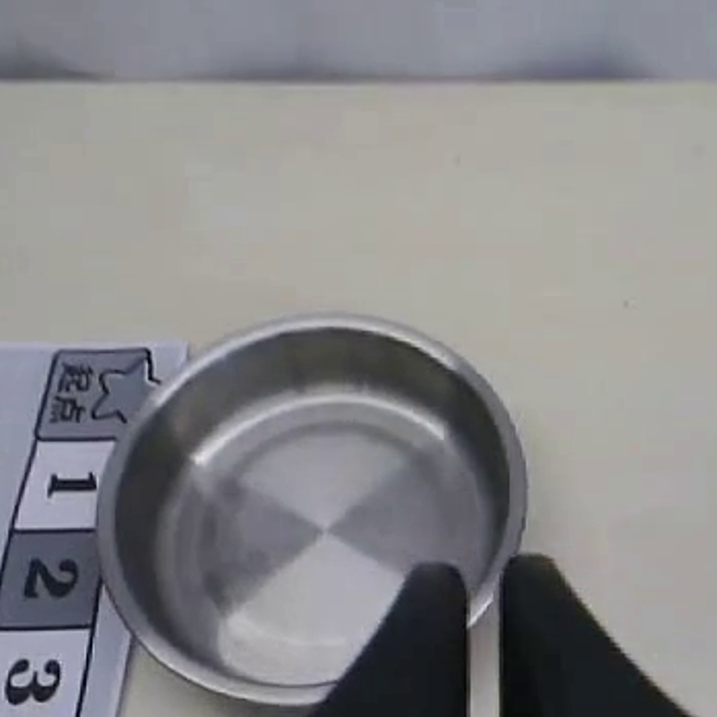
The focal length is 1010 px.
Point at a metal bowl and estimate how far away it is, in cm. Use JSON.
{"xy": [327, 455], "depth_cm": 47.7}
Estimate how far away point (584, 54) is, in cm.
58.9
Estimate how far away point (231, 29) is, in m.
0.59
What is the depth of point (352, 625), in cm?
43.4
